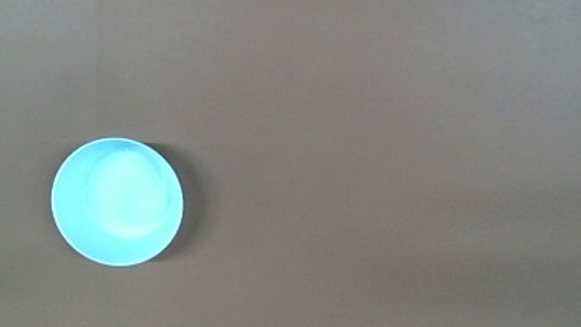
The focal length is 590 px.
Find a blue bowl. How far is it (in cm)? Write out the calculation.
Location: (117, 201)
Edge pixels: (50, 202), (183, 202)
Size in pixels = 183 - 50 = 133 px
True size ≈ 12.1 cm
Distance from the camera = focal length * true size / size in pixels = 590 * 12.1 / 133 = 53.7 cm
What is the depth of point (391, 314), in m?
0.59
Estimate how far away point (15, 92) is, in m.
0.56
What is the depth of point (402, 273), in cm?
58.6
